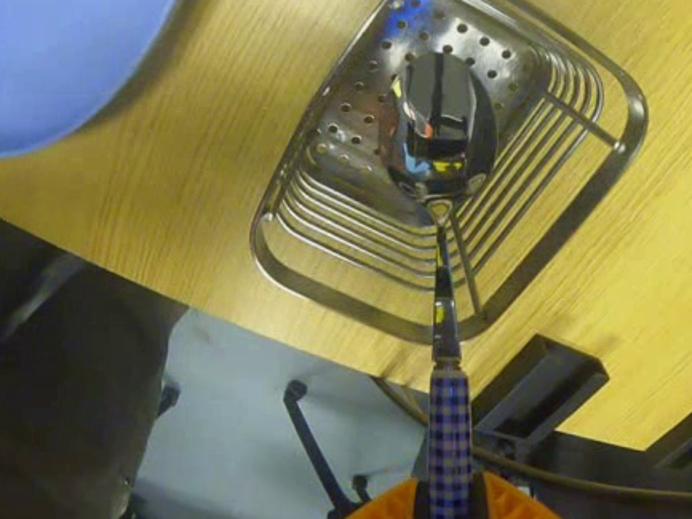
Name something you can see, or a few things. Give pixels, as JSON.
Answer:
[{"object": "wire cutlery holder", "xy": [537, 213]}]

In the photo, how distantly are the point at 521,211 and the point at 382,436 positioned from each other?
3.745ft

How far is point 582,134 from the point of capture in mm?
208

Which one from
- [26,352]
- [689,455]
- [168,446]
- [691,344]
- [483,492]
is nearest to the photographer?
[483,492]

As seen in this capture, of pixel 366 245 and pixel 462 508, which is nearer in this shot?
pixel 462 508

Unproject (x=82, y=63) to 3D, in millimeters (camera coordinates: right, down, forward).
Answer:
(-125, -101, 202)

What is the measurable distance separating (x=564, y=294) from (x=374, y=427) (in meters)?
1.063

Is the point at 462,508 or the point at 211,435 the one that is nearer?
the point at 462,508

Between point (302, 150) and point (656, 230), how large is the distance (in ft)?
0.602

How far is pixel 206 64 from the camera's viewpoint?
0.693 feet

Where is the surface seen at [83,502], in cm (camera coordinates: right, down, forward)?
(-22.5, 21.5, 34.3)

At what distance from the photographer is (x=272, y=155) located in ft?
0.769

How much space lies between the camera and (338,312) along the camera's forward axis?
275 millimetres

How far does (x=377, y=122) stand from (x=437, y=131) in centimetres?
5.9

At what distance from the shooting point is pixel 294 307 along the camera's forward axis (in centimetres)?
28.4

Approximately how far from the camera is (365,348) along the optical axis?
0.299m

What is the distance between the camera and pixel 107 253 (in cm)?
27.3

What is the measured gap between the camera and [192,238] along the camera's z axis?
0.264 meters
